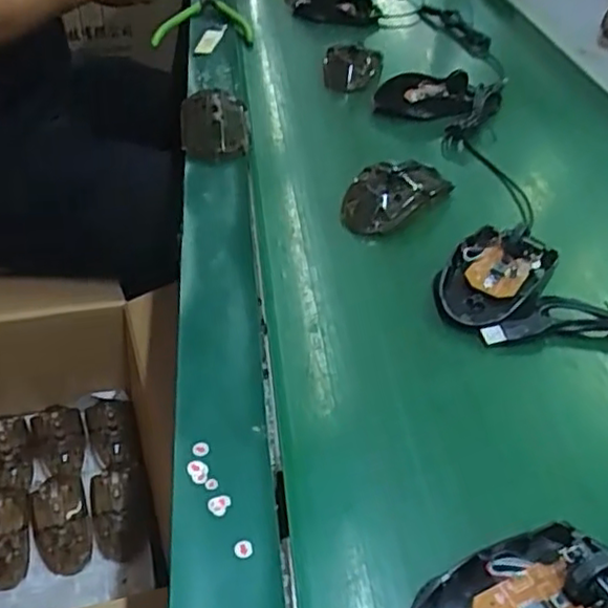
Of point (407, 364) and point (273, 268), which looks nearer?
point (407, 364)

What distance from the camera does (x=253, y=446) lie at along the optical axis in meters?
0.363

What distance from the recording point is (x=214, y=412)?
37.4 centimetres

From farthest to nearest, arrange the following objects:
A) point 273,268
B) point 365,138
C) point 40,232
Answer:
1. point 40,232
2. point 365,138
3. point 273,268

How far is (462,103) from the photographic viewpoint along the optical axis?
68.0 cm

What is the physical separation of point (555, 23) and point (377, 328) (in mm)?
949

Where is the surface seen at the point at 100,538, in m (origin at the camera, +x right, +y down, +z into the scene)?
(-0.223, 0.256, 0.756)

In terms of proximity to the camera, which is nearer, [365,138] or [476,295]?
[476,295]

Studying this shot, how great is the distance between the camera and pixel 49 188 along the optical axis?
3.875ft

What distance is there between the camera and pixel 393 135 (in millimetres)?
656

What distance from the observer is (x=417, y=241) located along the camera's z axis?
20.68 inches

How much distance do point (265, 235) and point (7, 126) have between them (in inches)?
28.25

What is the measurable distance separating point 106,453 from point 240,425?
0.533 meters

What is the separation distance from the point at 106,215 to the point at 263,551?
3.364ft

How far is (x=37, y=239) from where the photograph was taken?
131.3cm

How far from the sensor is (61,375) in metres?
0.855

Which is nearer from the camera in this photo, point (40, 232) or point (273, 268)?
point (273, 268)

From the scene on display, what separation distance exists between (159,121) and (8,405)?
0.468m

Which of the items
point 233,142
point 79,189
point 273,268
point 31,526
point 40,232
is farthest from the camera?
point 40,232

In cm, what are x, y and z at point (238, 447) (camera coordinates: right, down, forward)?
(-3.4, 7.5, 36.1)

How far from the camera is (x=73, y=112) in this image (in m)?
1.085

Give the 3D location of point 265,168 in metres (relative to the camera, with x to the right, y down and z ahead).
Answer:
(-0.033, -0.117, 0.595)

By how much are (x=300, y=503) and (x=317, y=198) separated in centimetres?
28.8
